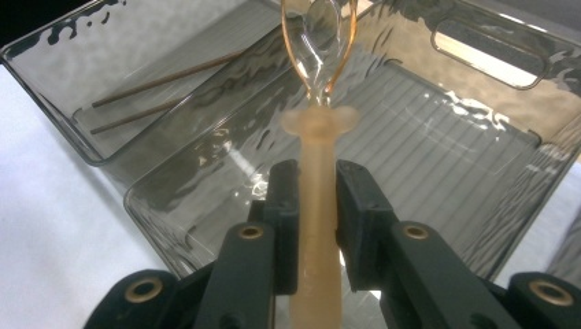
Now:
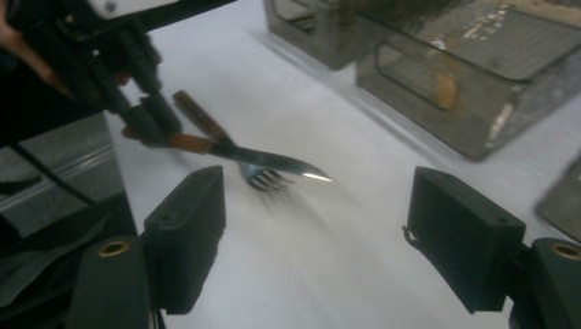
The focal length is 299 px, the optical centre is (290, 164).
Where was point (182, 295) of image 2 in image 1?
on the gripper
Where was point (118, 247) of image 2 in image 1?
on the gripper
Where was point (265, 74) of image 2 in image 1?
[57, 224]
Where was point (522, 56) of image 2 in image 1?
[406, 168]
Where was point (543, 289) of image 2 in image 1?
on the gripper
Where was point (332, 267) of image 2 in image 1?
out of view
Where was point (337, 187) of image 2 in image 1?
out of view
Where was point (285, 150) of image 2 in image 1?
out of view
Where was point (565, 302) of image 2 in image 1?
on the gripper
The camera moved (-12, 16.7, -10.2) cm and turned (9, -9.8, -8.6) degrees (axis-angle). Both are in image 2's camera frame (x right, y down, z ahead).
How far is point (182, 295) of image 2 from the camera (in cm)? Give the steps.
In image 1: it moves with the camera, so can't triangulate
Depth by eye: about 6.9 cm
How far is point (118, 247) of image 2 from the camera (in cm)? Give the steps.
In image 1: it moves with the camera, so can't triangulate
Depth by eye: about 6.5 cm
